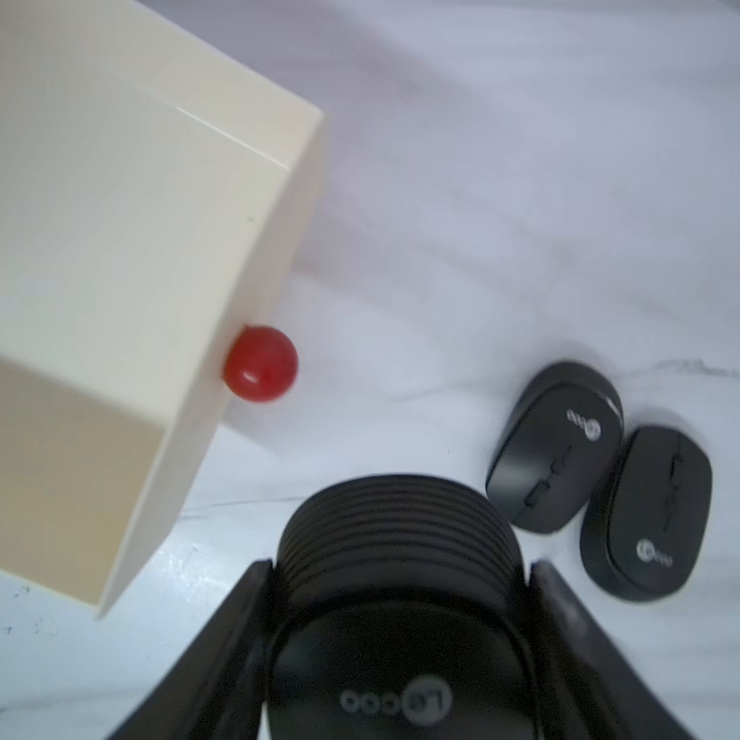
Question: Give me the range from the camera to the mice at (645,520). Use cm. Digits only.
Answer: 23.1

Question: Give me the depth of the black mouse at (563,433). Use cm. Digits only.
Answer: 23.2

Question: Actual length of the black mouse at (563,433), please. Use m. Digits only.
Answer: 0.096

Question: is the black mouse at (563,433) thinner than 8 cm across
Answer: Yes

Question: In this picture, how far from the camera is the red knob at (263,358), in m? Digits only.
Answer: 0.172

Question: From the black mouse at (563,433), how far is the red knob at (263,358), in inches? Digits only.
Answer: 6.5

